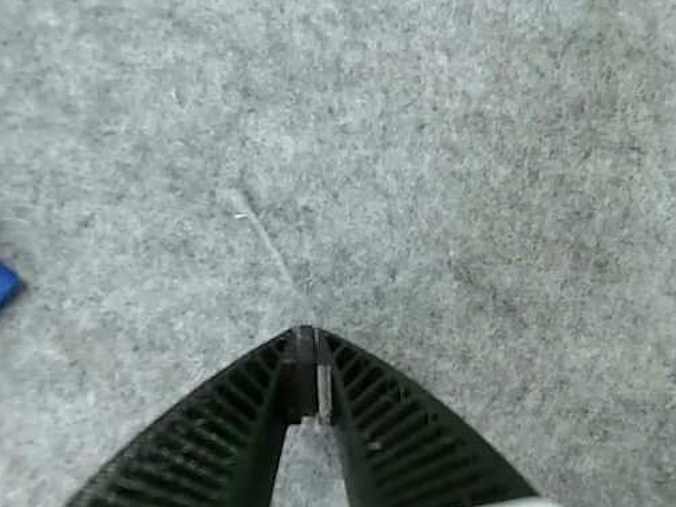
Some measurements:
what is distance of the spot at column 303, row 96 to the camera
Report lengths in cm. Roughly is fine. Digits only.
15
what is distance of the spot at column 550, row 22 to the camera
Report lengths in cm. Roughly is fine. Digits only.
16
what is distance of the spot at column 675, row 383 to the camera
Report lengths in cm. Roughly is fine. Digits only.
16
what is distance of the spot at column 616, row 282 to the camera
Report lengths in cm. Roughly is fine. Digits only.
16
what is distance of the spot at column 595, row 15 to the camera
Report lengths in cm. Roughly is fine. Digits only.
16
